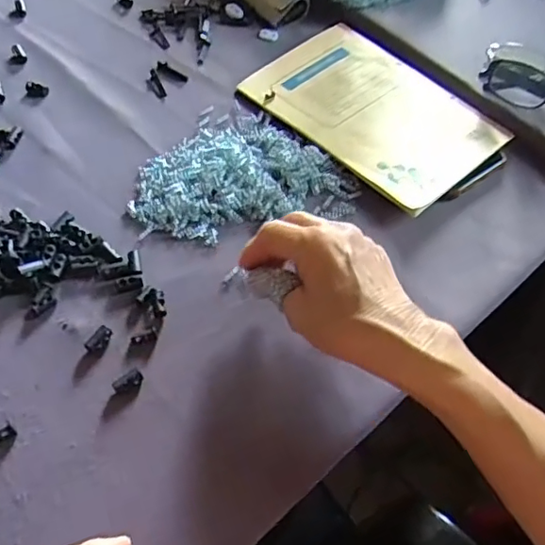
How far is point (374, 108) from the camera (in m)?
0.502
